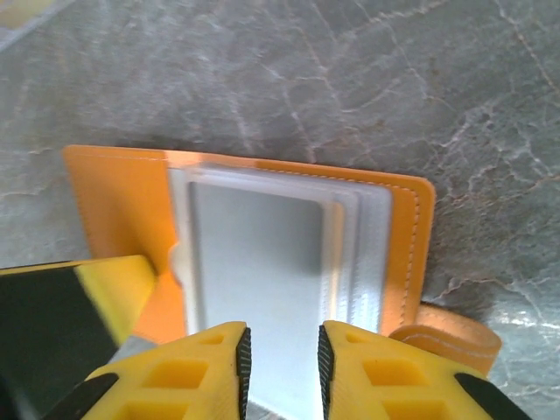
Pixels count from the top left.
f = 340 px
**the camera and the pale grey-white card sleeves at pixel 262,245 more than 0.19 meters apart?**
No

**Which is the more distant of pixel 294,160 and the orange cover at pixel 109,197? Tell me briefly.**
The orange cover at pixel 109,197 is further.

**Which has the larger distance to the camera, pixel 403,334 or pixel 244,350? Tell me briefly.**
Pixel 403,334 lies farther out.

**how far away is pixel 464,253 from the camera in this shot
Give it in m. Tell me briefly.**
Around 0.098 meters.

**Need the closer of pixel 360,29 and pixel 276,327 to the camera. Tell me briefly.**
Pixel 360,29, I think.

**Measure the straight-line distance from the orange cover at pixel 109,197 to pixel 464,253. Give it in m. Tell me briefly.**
Roughly 0.147 meters.

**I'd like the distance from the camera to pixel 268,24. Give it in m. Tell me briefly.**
I'd estimate 0.108 meters.

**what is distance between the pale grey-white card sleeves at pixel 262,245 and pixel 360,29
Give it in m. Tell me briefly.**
Just about 0.073 meters.

